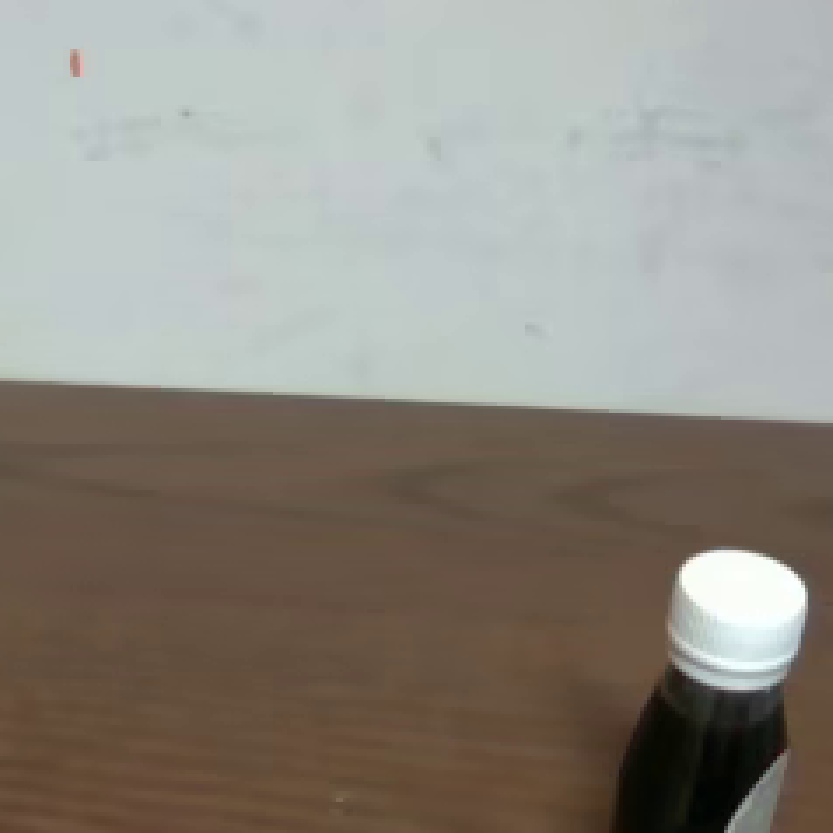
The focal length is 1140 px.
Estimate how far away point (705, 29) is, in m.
0.495
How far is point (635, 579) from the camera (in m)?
0.470
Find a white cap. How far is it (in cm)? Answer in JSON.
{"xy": [740, 596], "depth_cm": 25.6}
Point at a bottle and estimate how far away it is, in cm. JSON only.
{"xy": [708, 754], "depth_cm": 26.8}
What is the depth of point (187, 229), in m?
0.570
